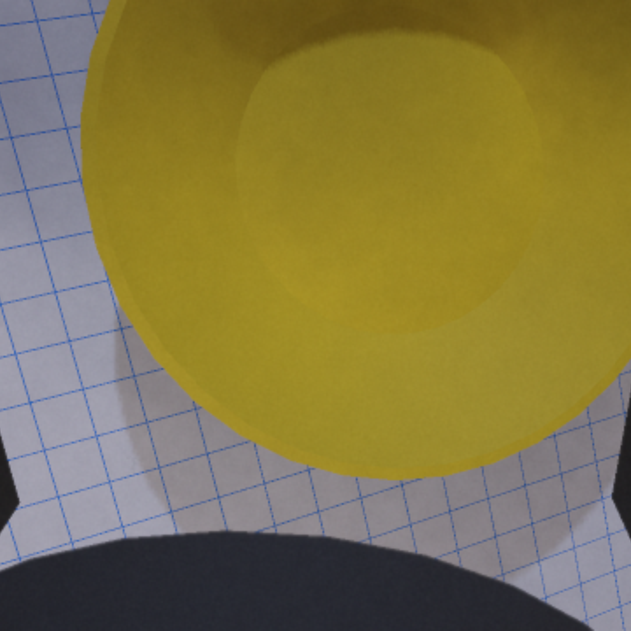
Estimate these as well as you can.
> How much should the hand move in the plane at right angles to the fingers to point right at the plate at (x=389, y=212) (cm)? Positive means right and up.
1.5, 1.1
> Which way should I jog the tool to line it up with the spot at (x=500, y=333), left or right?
right
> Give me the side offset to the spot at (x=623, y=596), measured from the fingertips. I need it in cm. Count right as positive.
8.8
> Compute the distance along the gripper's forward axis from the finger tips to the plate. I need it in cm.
8.3
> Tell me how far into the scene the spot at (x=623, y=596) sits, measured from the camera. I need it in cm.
22.3
